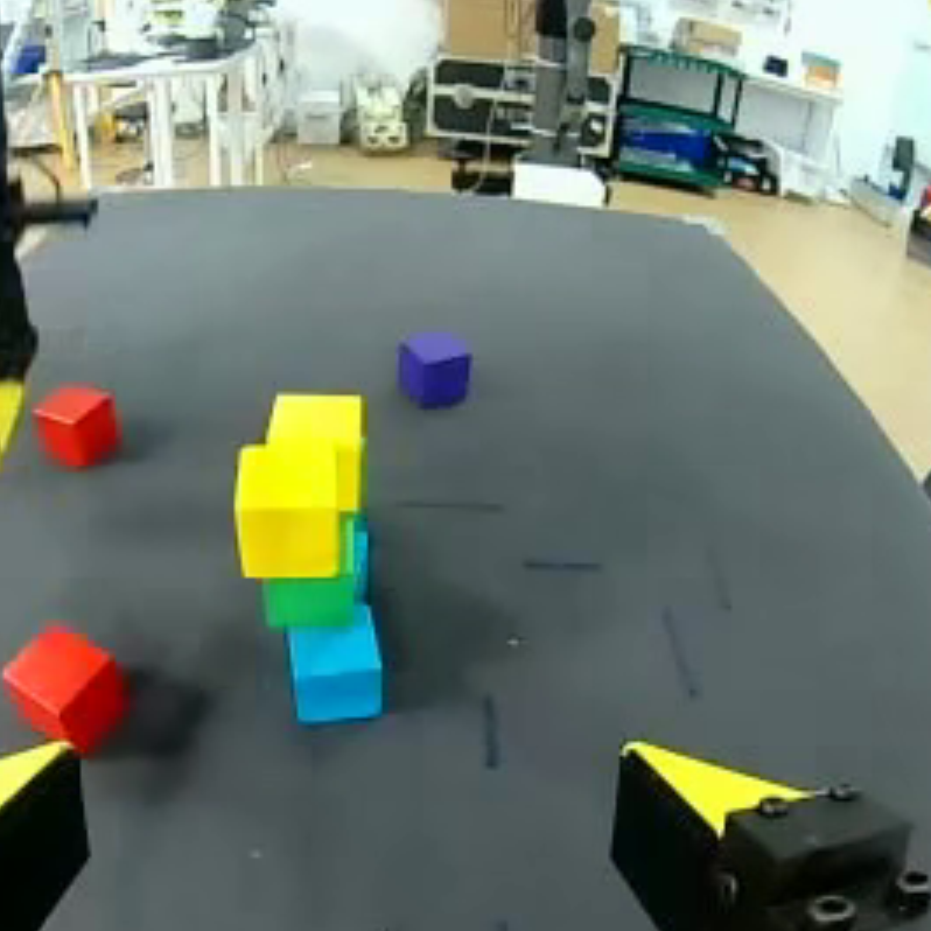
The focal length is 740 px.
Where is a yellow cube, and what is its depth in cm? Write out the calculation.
Location: (288, 484)
Endpoints: (284, 447), (291, 576)
Size in pixels = sqrt((291 - 284)**2 + (576 - 447)**2) = 129 px
Physical size ~ 4.0 cm
Depth = focal length * physical size / size in pixels = 740 * 4.0 / 129 = 22.9 cm
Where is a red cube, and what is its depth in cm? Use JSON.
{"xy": [68, 694], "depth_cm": 22.5}
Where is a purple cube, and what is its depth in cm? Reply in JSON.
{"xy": [435, 362], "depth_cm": 39.8}
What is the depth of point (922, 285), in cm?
298.3
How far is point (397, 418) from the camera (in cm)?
40.5
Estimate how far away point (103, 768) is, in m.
0.24
